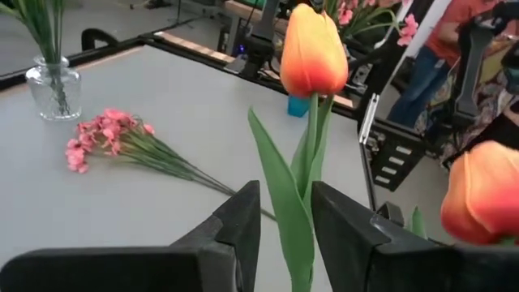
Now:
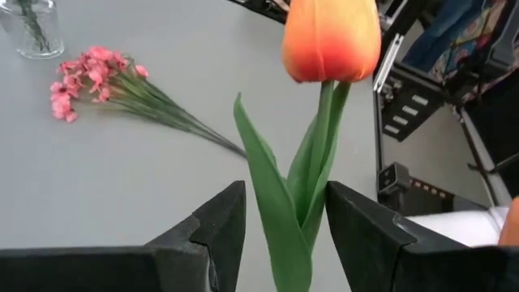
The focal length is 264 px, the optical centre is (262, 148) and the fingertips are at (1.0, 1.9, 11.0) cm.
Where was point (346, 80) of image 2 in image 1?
[326, 91]
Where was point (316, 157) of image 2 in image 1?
[310, 150]
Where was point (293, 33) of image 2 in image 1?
[287, 60]
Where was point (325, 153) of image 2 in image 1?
[316, 147]
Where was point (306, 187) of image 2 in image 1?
[304, 176]
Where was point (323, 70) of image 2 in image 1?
[310, 83]
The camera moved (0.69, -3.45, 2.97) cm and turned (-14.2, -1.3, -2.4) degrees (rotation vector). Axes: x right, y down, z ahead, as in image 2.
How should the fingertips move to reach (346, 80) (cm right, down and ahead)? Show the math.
Match in image 1: (326, 91)
Lens distortion: small
With the camera's turn undone = (326, 91) rotated by (14.2, 1.3, 2.4) degrees = (343, 20)
Disparity in y = 20 - 80 = -60 px
Pixels from centre = 20 - 148 = -128 px
Depth = (focal length * move down - pixels from centre * move ahead) / disparity = (264 * (-3.45) - (-128) * 2.97) / (-60) = (-910.8 - (-380.16)) / (-60) = -530.64 / (-60) = 8.8 cm
Right of the camera = (x - centre x) * depth / focal length = (346 - 262) * 8.8 / 264 = 2.8 cm
Down from the camera = (y - centre y) * depth / focal length = (80 - 148) * 8.8 / 264 = -2.3 cm
From the fingertips = (right, down, depth) - fingertips = (2.8, -2.3, 8.8) - (1.0, 1.9, 11.0) = (1.8, -4.2, -2.2) cm
Between the fingers? no
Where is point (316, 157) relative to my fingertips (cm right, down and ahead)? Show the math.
Match in image 1: (310, 150)
Lens distortion: small
With the camera's turn undone = (310, 150) rotated by (14.2, 1.3, 2.4) degrees = (319, 85)
Disparity in y = 85 - 157 = -72 px
Pixels from centre = 85 - 148 = -63 px
Depth = (focal length * move down - pixels from centre * move ahead) / disparity = (264 * (-3.45) - (-63) * 2.97) / (-72) = (-910.8 - (-187.11)) / (-72) = -723.69 / (-72) = 10.1 cm
Right of the camera = (x - centre x) * depth / focal length = (316 - 262) * 10.1 / 264 = 2.1 cm
Down from the camera = (y - centre y) * depth / focal length = (157 - 148) * 10.1 / 264 = 0.3 cm
From the fingertips = (right, down, depth) - fingertips = (2.1, 0.3, 10.1) - (1.0, 1.9, 11.0) = (1.1, -1.6, -0.9) cm
Between the fingers? maybe
